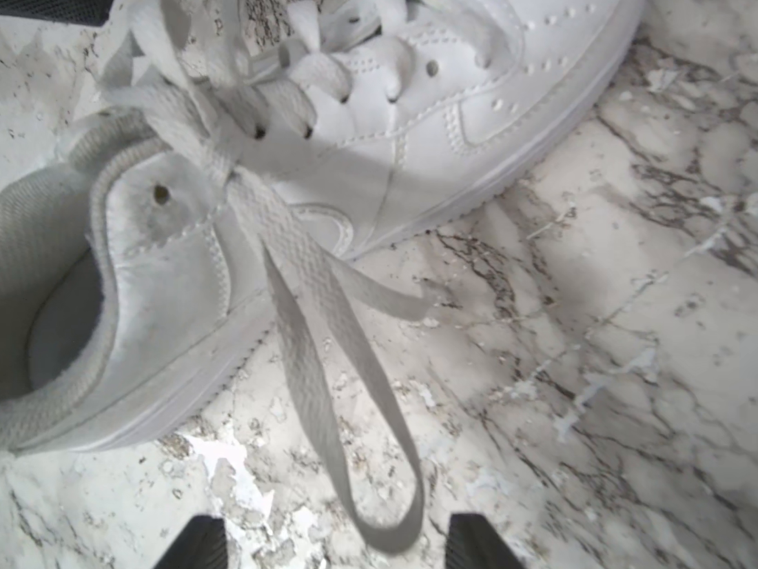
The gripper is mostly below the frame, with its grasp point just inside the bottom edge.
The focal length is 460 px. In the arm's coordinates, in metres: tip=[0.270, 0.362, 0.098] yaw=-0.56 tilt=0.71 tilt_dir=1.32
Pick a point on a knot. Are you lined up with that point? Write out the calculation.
Knot: pixel (224, 169)
Spot straight below the gripper: (386, 471)
Error right in the picture ≈ -0.020 m
Error up in the picture ≈ 0.074 m
Picture right, in the arm's axes = (cos(yaw), sin(yaw)) = (cos(-0.56), sin(-0.56)) = (0.847, -0.531)
Picture up, in the arm's axes = (-sin(yaw), cos(yaw)) = (0.531, 0.847)
Move = error right · picture right + error up · picture up = -0.020 · (0.847, -0.531) + 0.074 · (0.531, 0.847) = (0.022, 0.073) m
Target = tip + move = (0.270, 0.362) + (0.022, 0.073) = (0.292, 0.435) m
Distance to move = √(0.022² + 0.073²) = 0.076 m
Lined up (within 0.02 m)? 0.076 ≥ 0.02, so no
